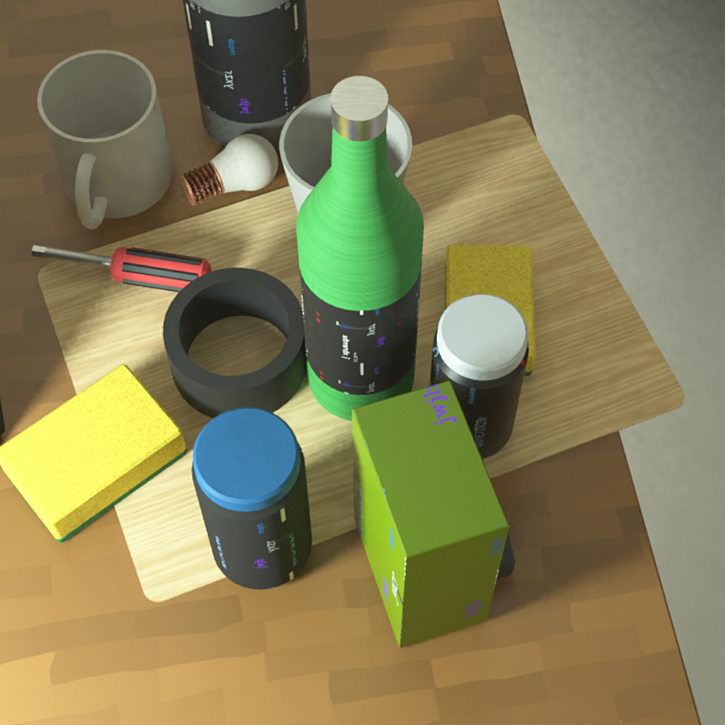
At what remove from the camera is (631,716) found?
0.858 metres

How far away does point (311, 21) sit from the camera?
3.739ft

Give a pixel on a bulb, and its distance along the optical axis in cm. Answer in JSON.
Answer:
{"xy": [233, 170], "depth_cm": 102.0}

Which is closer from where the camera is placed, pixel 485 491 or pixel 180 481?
pixel 485 491

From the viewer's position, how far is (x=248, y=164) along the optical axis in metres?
1.018

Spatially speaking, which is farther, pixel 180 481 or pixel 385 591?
pixel 180 481

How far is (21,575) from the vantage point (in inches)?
35.60

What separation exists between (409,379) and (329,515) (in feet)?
0.360

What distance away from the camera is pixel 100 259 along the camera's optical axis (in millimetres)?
1001

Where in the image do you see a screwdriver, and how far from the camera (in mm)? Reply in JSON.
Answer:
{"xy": [136, 265], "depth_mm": 989}

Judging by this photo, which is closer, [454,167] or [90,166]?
[90,166]

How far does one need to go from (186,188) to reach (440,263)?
19.8 centimetres

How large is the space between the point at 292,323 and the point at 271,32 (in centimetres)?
20.6

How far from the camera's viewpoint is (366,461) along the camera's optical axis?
781 millimetres

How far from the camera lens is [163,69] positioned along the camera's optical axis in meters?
1.115

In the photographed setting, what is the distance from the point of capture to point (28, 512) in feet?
3.038

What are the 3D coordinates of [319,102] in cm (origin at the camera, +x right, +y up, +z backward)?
(-3.0, 18.3, -95.9)

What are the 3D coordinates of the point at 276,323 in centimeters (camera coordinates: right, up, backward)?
(-6.2, 2.8, -98.8)

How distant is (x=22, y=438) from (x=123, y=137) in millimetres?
225
